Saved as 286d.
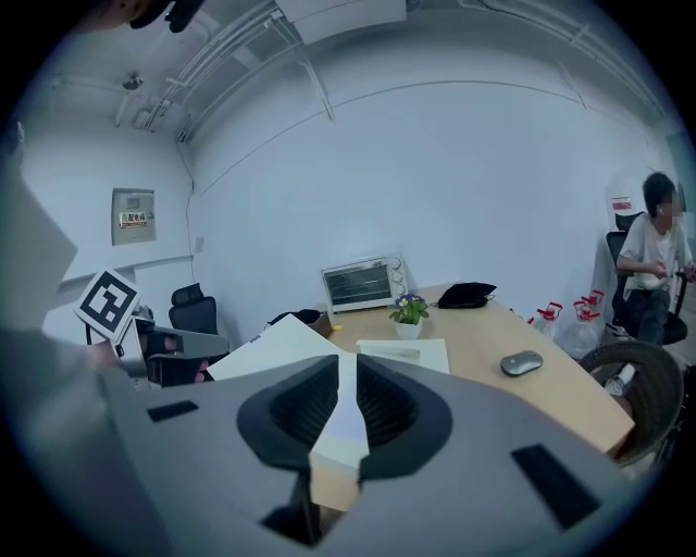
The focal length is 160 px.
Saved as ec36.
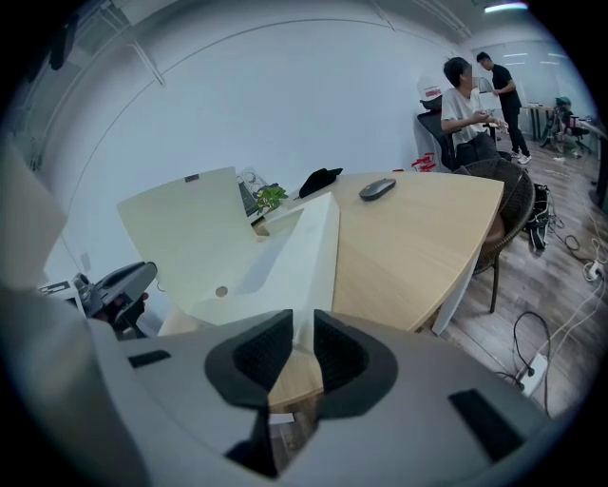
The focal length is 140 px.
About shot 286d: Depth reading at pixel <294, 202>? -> 1.074 m
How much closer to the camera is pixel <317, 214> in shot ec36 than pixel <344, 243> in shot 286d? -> 0.793 m
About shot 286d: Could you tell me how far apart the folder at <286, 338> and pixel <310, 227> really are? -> 0.804 m
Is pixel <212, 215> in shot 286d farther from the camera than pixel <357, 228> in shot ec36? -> yes
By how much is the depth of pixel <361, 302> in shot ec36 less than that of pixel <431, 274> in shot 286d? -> 0.794 m
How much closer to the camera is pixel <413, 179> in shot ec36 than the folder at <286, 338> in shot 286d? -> 0.175 m
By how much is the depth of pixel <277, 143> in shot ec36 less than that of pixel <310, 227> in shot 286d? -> 0.235 m
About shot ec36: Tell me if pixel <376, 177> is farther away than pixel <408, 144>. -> no
